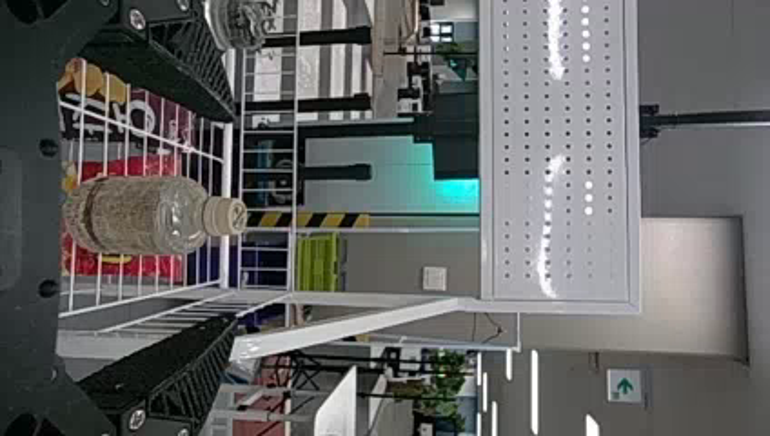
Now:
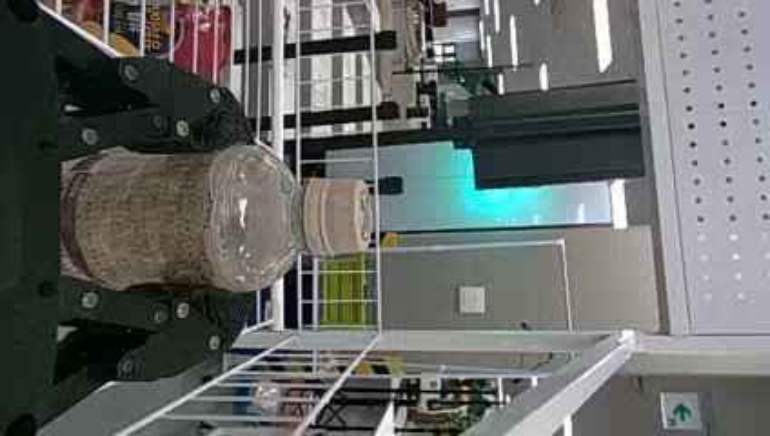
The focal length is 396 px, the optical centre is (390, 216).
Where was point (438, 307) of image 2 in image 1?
[403, 284]
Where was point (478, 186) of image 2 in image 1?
[436, 176]
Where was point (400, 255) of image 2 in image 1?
[370, 235]
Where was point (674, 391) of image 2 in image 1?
[619, 368]
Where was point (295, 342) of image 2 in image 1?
[234, 296]
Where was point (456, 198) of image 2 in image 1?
[426, 185]
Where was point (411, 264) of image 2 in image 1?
[381, 243]
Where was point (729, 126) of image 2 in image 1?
[531, 161]
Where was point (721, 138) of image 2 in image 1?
[526, 170]
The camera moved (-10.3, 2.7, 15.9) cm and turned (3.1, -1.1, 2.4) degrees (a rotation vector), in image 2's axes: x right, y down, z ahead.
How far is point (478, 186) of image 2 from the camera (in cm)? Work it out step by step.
Match in image 1: (436, 176)
Lens distortion: small
With the camera's turn undone = (436, 176) rotated by (-3.1, 1.1, -2.4) degrees = (442, 195)
Disparity in x = 442 - 478 = -36 px
Pixels from centre = 442 - 390 = 52 px
Depth = (focal length × move right - pixels from centre × move ahead) / disparity = (396 × (-10.3) - 52 × 15.9) / (-36) = (-4078.8 - 826.8) / (-36) = -4905.6 / (-36) = 136.3 cm
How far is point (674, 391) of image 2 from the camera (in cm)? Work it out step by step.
Match in image 1: (619, 368)
Lens distortion: small
With the camera's turn undone = (619, 368) rotated by (-3.1, 1.1, -2.4) degrees = (641, 385)
Disparity in x = 641 - 674 = -33 px
Pixels from centre = 641 - 390 = 251 px
Depth = (focal length × move right - pixels from centre × move ahead) / disparity = (396 × (-10.3) - 251 × 15.9) / (-33) = (-4078.8 - 3990.9) / (-33) = -8069.7 / (-33) = 244.5 cm
